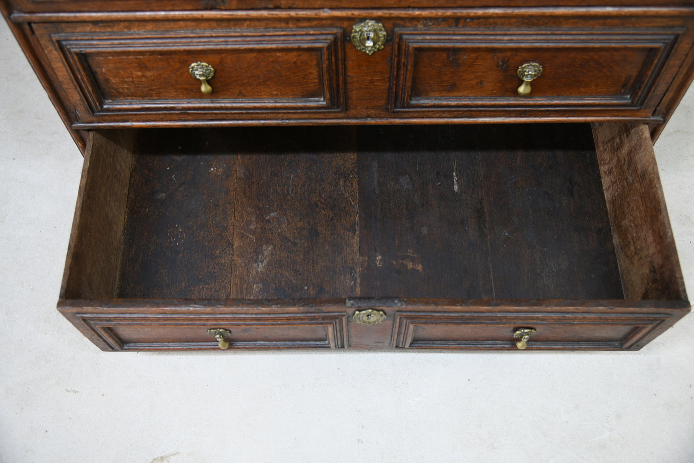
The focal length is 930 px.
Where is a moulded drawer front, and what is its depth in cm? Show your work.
Position in the image: (225, 52)
Edges: (59, 65), (340, 71)
Size in the image = sqrt((340 - 59)**2 + (71 - 65)**2) = 281 px
Actual size ~ 38.0 cm
Depth = focal length * actual size / size in the image = 930 * 38.0 / 281 = 125.8 cm
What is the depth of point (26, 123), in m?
1.695
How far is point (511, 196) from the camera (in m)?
1.491
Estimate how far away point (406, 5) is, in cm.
117.8
